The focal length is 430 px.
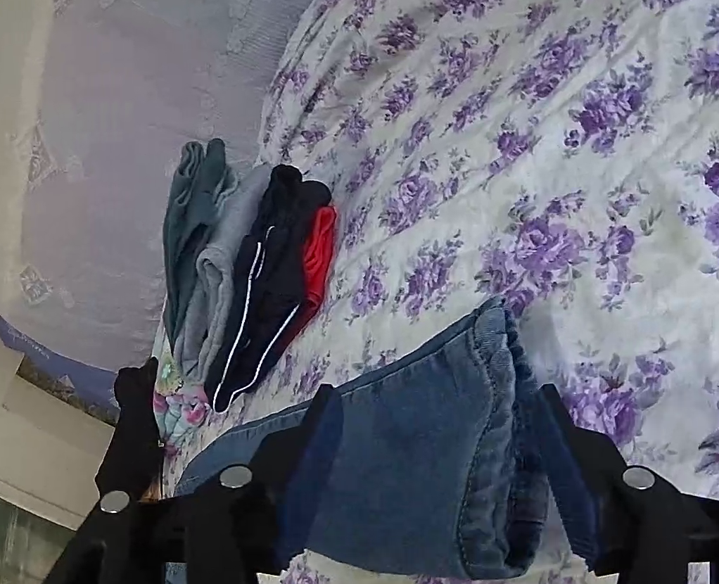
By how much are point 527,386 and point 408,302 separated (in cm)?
13.2

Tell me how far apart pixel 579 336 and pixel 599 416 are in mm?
36

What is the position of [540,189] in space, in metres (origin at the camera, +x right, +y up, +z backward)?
(0.097, 0.056, -0.217)

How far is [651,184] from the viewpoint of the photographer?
15.0 centimetres

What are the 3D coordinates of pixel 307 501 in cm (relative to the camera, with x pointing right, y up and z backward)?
(-1.3, -4.6, -8.8)

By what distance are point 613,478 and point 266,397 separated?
0.449 metres

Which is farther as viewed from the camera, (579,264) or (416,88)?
(416,88)

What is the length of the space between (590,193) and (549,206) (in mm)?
26

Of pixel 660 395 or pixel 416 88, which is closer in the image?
pixel 660 395

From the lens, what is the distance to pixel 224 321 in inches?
17.87

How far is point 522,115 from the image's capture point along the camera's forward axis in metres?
0.257

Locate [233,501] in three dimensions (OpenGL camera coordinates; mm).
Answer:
(-25, -39, -74)

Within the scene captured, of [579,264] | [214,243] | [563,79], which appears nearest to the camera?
[579,264]

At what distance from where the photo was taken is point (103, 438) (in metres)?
1.802

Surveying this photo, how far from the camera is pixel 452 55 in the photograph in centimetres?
39.5

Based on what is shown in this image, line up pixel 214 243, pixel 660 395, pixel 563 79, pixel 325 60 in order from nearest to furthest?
pixel 660 395 < pixel 563 79 < pixel 214 243 < pixel 325 60

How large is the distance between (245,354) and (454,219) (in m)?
0.307

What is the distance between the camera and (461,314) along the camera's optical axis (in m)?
0.240

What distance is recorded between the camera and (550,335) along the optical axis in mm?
175

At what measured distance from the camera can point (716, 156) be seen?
0.122 metres

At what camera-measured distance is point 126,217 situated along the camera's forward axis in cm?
91.2

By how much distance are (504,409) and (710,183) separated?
0.411 ft

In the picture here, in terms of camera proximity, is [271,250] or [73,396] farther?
[73,396]
